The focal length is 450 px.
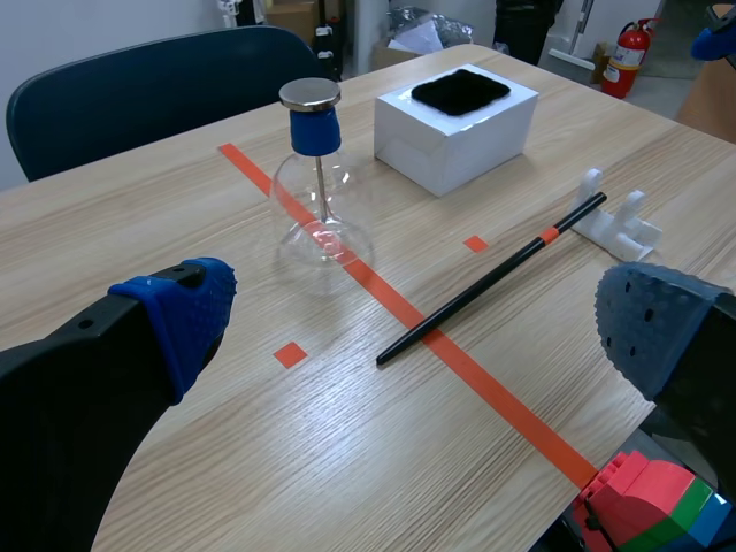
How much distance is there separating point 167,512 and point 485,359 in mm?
246

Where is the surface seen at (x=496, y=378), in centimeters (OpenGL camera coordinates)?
(9.6, -7.3, -34.8)

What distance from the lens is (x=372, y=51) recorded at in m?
2.211

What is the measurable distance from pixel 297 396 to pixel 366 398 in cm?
5.1

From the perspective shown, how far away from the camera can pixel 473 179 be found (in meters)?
0.530

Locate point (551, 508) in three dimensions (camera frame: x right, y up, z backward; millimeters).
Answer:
(113, -142, -283)

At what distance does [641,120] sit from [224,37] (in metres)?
0.610

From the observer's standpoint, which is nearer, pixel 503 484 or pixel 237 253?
pixel 503 484

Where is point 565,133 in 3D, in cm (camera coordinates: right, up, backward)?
(26.2, 20.4, -61.0)

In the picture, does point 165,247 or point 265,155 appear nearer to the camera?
point 165,247

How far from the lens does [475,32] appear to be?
2.325m

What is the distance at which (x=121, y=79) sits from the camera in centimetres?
58.2

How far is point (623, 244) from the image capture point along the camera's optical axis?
1.401 feet

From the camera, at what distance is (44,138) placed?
1.752 ft

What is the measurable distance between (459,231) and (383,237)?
3.11 inches

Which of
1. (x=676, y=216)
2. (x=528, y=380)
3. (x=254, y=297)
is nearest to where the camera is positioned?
(x=528, y=380)

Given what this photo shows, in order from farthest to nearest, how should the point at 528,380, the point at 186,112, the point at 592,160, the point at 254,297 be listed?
the point at 186,112, the point at 592,160, the point at 254,297, the point at 528,380

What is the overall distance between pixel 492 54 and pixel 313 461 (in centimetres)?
77.9

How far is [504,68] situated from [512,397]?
2.081 ft

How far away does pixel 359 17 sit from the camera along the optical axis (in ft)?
6.968

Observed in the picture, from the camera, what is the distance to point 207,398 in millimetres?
332

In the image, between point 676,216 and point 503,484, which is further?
point 676,216

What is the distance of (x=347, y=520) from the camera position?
0.908 ft
